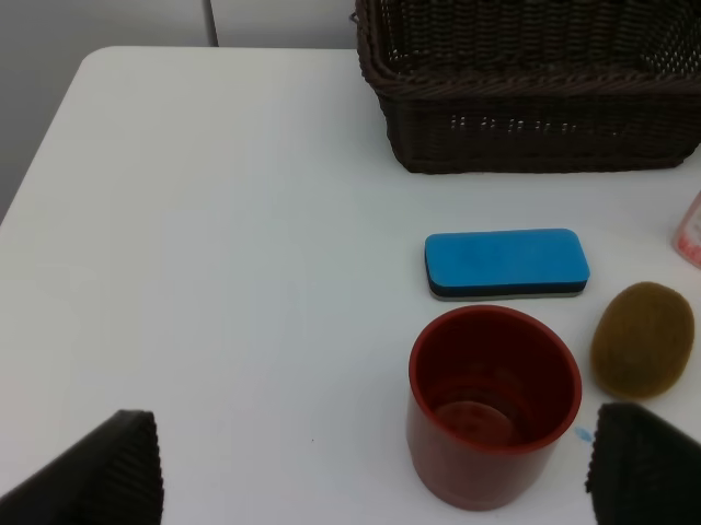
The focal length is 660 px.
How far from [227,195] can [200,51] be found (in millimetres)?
218

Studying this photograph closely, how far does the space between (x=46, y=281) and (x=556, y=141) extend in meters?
0.404

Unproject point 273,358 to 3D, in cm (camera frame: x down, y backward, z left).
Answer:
(6.6, -44.4, 5.1)

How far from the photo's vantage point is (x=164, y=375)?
43.5cm

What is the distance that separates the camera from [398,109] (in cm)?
50.5

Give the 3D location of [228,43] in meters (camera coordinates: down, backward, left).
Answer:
(-0.237, -0.735, 0.133)

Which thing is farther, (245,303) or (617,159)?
(617,159)

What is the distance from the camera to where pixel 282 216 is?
1.746 feet

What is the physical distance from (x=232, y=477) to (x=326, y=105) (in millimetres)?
366

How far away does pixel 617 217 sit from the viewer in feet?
1.760

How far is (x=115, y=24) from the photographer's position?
28.55 inches

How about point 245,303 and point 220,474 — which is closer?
point 220,474

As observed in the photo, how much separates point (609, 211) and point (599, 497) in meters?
0.460

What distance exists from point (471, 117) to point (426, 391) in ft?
0.741

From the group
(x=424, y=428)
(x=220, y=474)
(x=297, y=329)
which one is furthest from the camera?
(x=297, y=329)

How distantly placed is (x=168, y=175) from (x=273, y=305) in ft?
0.553

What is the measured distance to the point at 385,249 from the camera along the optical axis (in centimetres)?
50.9

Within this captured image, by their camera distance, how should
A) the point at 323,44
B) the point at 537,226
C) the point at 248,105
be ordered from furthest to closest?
the point at 323,44 → the point at 248,105 → the point at 537,226

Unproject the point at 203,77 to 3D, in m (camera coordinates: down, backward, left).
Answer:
(-0.178, -0.657, 0.143)

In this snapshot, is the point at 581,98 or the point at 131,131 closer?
the point at 581,98

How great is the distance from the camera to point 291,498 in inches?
15.17

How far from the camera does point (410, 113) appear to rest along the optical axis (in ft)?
1.648

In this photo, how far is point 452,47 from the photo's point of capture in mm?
652
